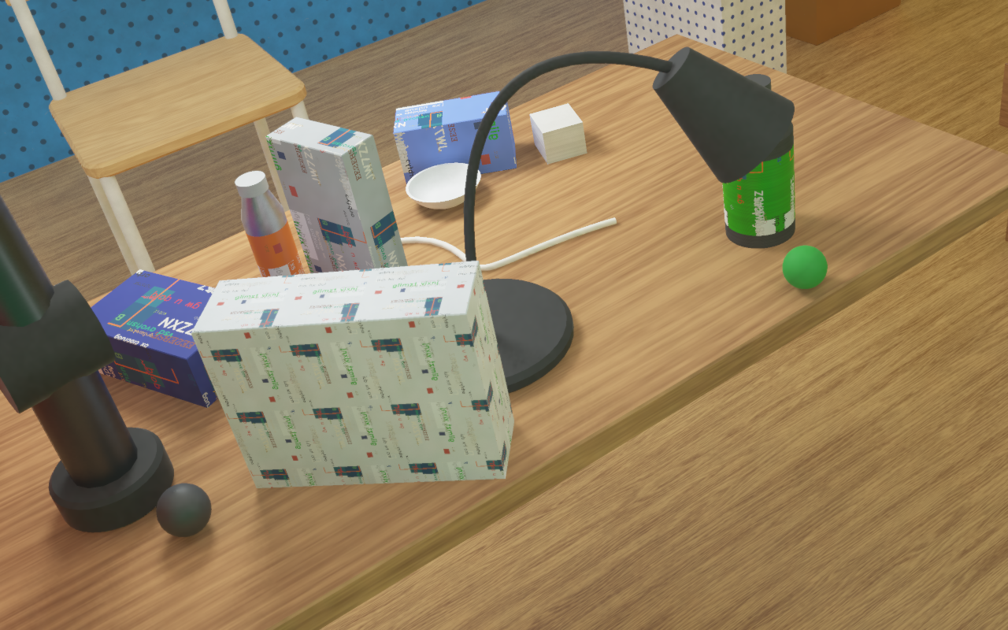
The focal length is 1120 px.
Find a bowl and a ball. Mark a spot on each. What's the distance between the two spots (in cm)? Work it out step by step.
Bowl: pixel (439, 186), depth ~ 128.6 cm
Ball: pixel (805, 267), depth ~ 99.9 cm
Gap in the image plane ~ 35.9 cm
Depth gap = 128.6 - 99.9 = 28.7 cm
Straight-line distance = sqrt(gap in the image plane**2 + depth gap**2) = sqrt(35.9**2 + 28.7**2) = 46.0 cm
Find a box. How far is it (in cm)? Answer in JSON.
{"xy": [453, 135], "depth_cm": 127.1}
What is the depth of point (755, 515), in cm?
170.1
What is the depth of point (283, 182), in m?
1.048
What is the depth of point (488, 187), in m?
1.274
